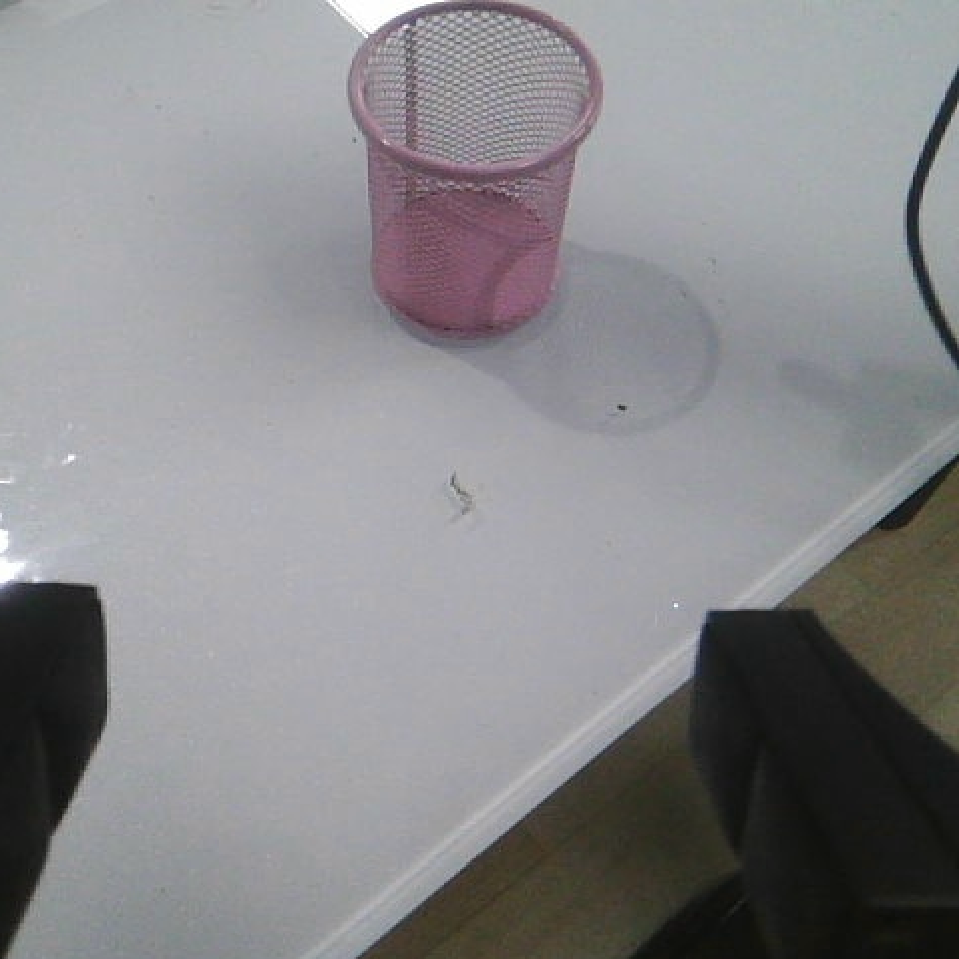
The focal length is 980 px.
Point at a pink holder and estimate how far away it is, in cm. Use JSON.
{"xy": [477, 95], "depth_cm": 39.7}
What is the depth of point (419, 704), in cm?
33.9
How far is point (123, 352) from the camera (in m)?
0.414
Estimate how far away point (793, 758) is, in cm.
8.3
